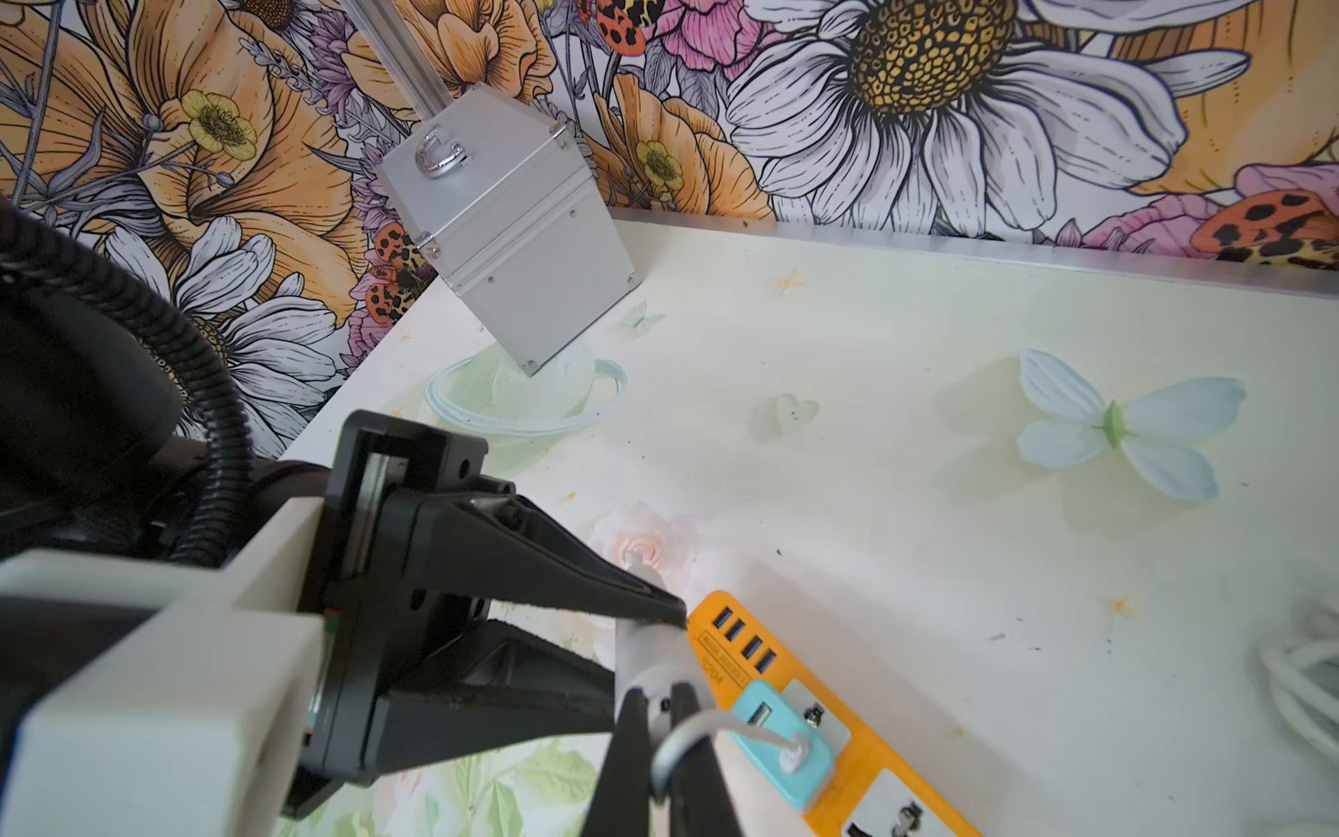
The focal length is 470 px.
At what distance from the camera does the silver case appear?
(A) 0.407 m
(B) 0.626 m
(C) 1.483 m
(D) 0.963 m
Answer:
A
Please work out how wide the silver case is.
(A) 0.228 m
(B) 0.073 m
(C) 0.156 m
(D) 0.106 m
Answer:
C
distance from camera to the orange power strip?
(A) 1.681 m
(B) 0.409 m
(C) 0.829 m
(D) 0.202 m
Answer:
D
